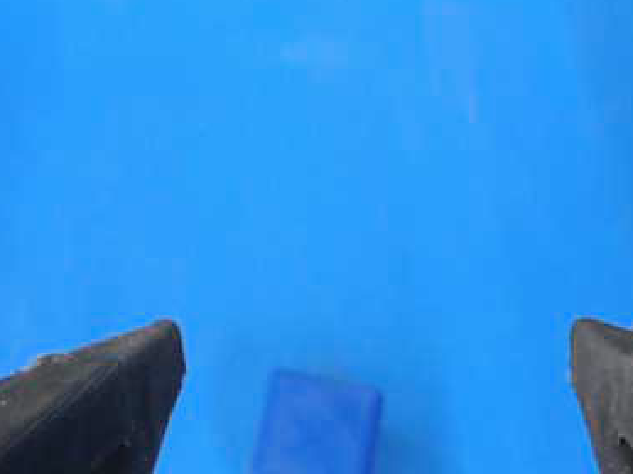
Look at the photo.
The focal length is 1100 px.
Q1. From the camera, how far is pixel (91, 247) in millimetres? Leave out the unit.
A1. 428

Q2. What's the distance from my viewpoint to pixel (247, 260) in millimetres? Leave out the unit.
A2. 429

Q3. Find the distance between pixel (473, 76) and the camera. Answer in millimetres. Leave out the unit.
A3. 467

Q4. How far into the scene is pixel (100, 407), counting from the camera in millimetres? Leave out the unit.
A4. 125

Q5. From where this photo was taken, how far away is pixel (252, 48) in millimetres? Leave out the unit.
A5. 468

Q6. What's the camera's distance to pixel (468, 466) in millimetres? Leave out the unit.
A6. 399

Q7. Is distance camera to pixel (191, 191) smaller than 790 millimetres?
A7. Yes.

